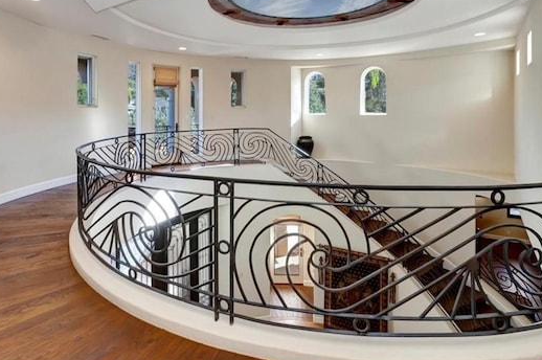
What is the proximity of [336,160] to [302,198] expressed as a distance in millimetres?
2713

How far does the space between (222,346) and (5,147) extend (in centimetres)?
545

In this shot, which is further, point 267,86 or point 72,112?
point 267,86

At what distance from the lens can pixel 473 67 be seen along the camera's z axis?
9.24 meters

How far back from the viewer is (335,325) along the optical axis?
821 cm

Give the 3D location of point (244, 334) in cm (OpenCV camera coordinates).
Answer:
(-15, 86, 216)

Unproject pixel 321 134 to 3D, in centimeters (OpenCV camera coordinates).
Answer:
(147, -132, 1155)

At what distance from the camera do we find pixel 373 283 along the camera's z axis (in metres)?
8.23

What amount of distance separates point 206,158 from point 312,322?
5.05 meters

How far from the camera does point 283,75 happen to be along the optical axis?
439 inches

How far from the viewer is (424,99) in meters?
9.93

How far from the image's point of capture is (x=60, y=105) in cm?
707

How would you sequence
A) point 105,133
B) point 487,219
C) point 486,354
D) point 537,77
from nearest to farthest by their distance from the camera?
point 486,354, point 537,77, point 105,133, point 487,219

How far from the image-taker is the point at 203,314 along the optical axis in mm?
2371

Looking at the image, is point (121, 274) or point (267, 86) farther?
point (267, 86)

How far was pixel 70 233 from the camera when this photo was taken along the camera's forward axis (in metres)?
4.00

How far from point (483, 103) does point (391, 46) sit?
2.47m

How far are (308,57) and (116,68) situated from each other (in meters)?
4.76

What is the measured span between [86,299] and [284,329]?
1.49 m

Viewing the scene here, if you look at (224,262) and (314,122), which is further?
(314,122)

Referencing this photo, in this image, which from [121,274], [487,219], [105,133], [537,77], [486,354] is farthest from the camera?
[487,219]

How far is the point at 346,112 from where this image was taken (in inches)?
436

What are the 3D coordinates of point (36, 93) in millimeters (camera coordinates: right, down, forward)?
(-3977, -1460, 6484)
